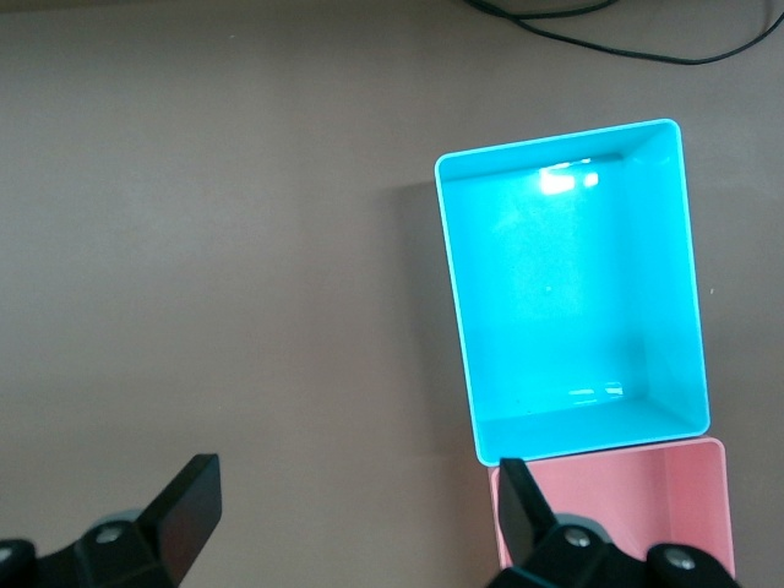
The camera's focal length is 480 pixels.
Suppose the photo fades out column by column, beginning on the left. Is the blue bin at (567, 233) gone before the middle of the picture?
no
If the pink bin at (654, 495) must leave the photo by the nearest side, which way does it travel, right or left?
right
